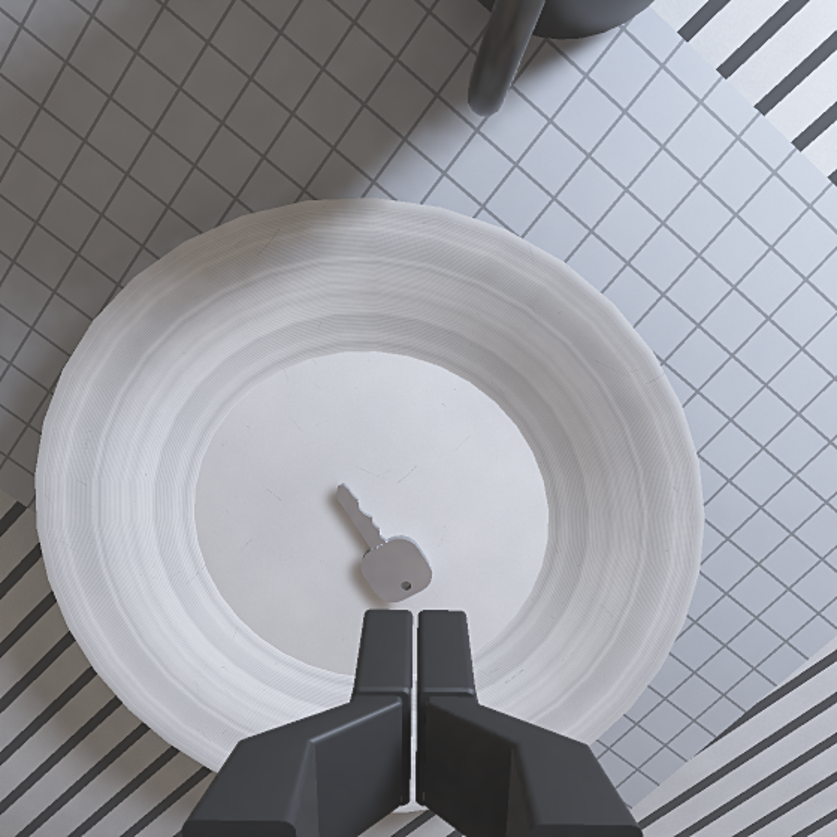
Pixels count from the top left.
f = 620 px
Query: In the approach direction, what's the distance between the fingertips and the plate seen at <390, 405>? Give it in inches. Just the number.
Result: 4.3
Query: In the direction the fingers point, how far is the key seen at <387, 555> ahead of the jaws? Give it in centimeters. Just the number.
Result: 10.5
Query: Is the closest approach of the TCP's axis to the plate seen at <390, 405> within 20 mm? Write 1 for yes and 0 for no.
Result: 0
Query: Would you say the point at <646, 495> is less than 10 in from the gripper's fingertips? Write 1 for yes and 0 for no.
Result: 1
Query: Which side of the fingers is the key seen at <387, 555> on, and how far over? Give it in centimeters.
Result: 1.2 to the left
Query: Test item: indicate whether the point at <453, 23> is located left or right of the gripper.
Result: right
